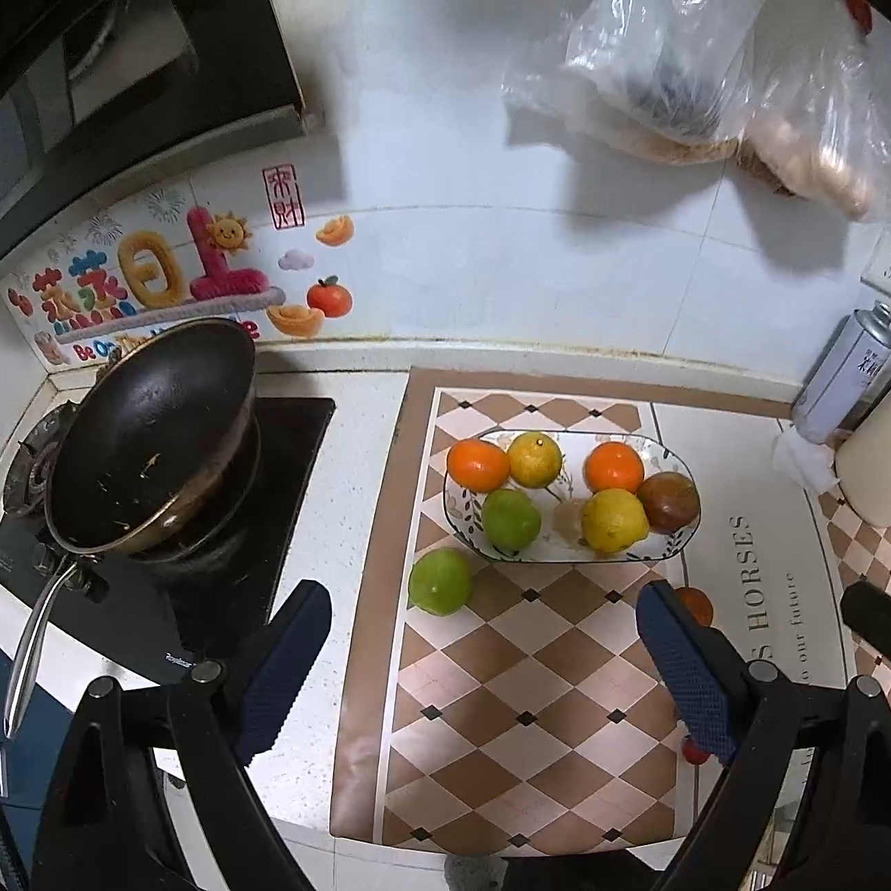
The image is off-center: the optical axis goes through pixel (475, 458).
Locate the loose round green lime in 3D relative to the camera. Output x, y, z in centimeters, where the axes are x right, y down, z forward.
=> (-3.4, 10.1, 35.1)
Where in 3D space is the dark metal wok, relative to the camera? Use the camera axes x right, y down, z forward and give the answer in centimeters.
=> (-42.2, -3.2, 41.5)
